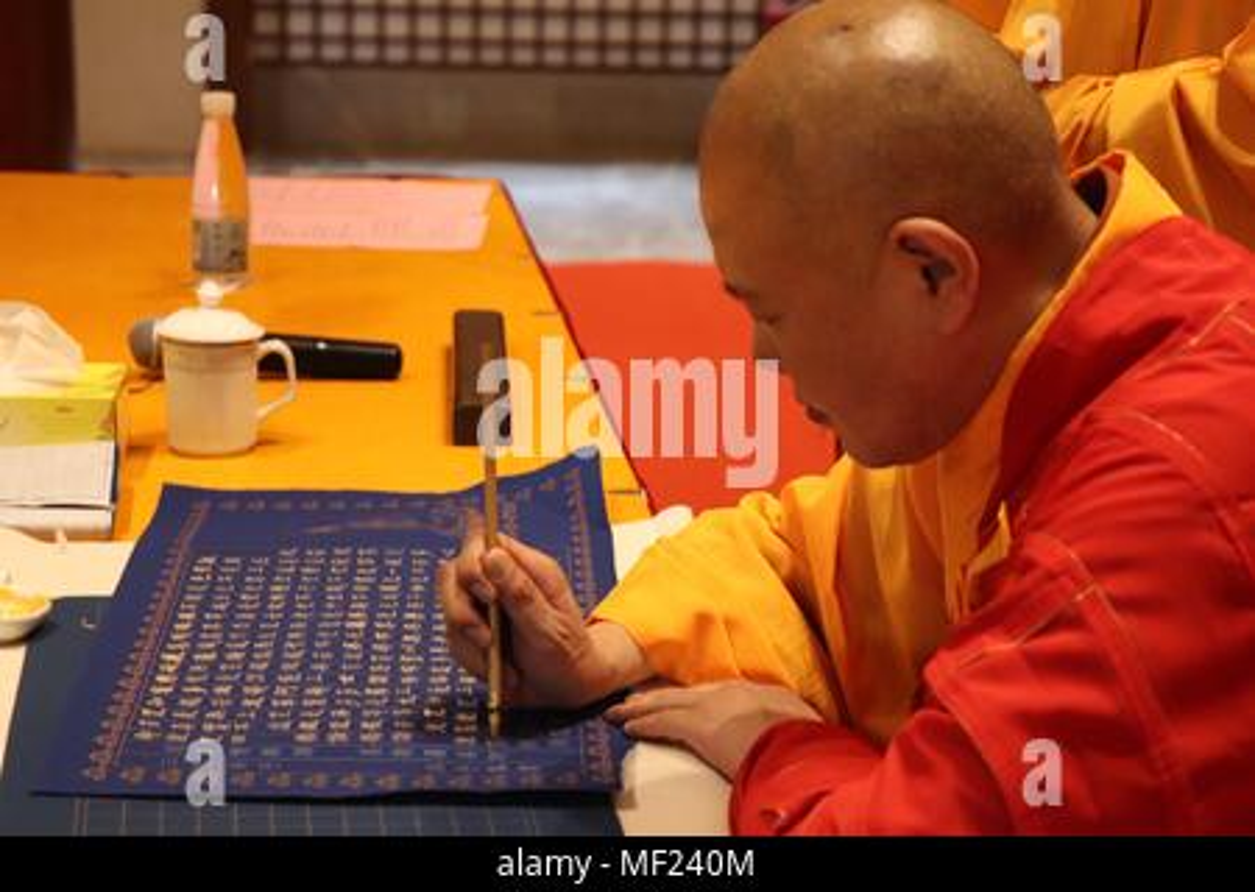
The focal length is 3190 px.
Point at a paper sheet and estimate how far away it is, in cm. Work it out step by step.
Pixel: (369, 213)
Endpoints: (252, 210), (486, 216)
Span in pixels = √((486 − 252)² + (216 − 210)²) = 234 px
Real span ≈ 27.1 cm
Depth = focal length × real span ÷ span in pixels = 3190 × 27.1 ÷ 234 = 369.4 cm
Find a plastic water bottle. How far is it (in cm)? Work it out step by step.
Pixel: (218, 199)
Endpoints: (218, 90), (221, 291)
Span in pixels = √((221 − 218)² + (291 − 90)²) = 201 px
Real span ≈ 20.7 cm
Depth = focal length × real span ÷ span in pixels = 3190 × 20.7 ÷ 201 = 328.5 cm
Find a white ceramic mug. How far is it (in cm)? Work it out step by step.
Pixel: (218, 386)
Endpoints: (202, 452), (221, 310)
Span in pixels = √((221 − 202)² + (452 − 310)²) = 143 px
Real span ≈ 12.5 cm
Depth = focal length × real span ÷ span in pixels = 3190 × 12.5 ÷ 143 = 278.8 cm
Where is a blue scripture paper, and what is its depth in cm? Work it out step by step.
Pixel: (324, 650)
Endpoints: (79, 684), (609, 583)
Span in pixels = √((609 − 79)² + (684 − 583)²) = 540 px
Real span ≈ 39.9 cm
Depth = focal length × real span ÷ span in pixels = 3190 × 39.9 ÷ 540 = 235.7 cm
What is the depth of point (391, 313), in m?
3.237
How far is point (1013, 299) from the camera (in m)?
2.136
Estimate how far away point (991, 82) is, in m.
2.121
